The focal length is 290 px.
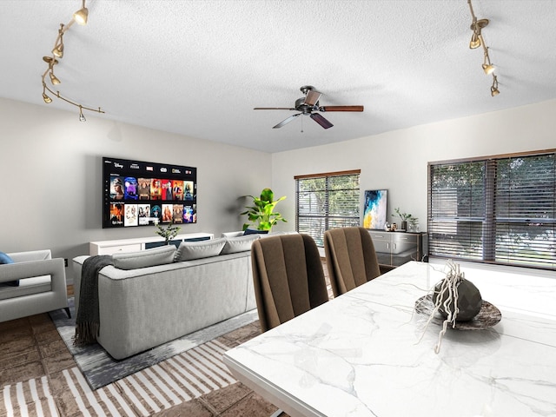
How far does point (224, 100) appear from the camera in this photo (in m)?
3.73

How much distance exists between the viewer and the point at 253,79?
313 cm

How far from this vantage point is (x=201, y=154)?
19.3 feet

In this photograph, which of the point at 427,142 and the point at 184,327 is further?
the point at 427,142

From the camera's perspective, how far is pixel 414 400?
63cm

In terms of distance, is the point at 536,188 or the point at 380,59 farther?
the point at 536,188

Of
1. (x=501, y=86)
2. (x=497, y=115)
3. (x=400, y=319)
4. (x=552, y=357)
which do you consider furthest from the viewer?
(x=497, y=115)

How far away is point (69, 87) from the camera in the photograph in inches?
132

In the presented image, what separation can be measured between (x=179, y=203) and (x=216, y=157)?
136cm

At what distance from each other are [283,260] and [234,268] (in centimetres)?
154

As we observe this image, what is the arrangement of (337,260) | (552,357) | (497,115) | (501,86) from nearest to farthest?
(552,357)
(337,260)
(501,86)
(497,115)

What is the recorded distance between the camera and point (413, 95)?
3.59 meters

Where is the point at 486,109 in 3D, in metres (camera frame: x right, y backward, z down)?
(3.01, -4.11, -1.42)

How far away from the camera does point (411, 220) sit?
16.3ft

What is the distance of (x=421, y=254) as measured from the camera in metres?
4.75

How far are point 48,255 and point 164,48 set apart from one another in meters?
3.03

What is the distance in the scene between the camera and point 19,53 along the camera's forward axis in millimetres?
2611

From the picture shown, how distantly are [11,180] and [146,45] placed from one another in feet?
9.44

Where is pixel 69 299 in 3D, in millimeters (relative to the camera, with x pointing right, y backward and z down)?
(-2681, -3674, 1170)

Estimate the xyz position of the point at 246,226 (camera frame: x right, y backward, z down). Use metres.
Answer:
(-0.70, -6.33, 0.40)

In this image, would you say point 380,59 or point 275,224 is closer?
point 380,59

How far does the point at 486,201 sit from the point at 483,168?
0.50 metres

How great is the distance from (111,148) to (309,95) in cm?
346
